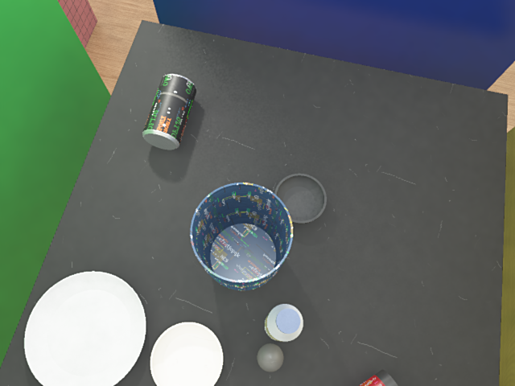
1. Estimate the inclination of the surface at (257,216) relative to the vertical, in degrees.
5°
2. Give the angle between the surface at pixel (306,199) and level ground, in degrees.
0°
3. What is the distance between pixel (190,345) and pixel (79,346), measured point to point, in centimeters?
17.0 cm
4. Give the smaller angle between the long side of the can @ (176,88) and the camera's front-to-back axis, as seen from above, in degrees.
9°
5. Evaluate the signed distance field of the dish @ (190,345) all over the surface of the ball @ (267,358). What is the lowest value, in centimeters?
5.1 cm
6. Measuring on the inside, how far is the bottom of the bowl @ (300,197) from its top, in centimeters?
2.0 cm
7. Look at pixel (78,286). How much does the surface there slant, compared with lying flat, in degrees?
26°
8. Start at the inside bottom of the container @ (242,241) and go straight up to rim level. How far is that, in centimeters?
16.7 cm
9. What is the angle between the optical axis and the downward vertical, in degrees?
20°
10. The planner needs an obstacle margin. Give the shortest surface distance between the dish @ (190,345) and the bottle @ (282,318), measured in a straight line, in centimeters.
7.2 cm
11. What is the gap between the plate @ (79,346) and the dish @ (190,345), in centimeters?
1.7 cm
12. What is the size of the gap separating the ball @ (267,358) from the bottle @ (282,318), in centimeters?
0.6 cm
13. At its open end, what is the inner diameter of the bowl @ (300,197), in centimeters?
8.2 cm
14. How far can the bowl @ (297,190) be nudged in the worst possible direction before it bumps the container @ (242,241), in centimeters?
2.9 cm
